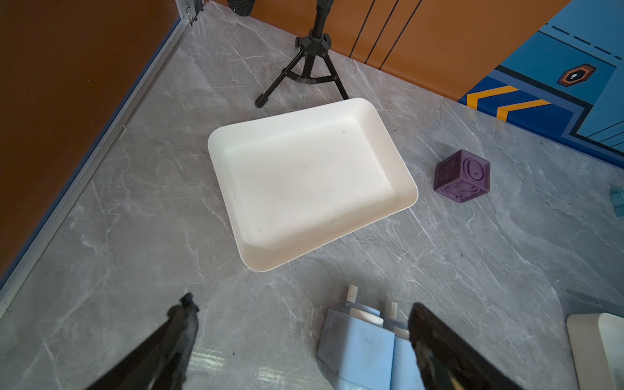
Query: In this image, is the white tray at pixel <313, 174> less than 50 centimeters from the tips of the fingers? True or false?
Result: True
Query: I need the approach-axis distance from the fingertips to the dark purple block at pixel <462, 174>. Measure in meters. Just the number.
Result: 0.260
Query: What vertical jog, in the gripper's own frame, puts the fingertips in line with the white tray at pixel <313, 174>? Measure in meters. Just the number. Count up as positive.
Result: -0.045
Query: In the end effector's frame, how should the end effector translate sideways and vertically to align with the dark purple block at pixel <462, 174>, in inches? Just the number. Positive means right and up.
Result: +9.8, -1.8
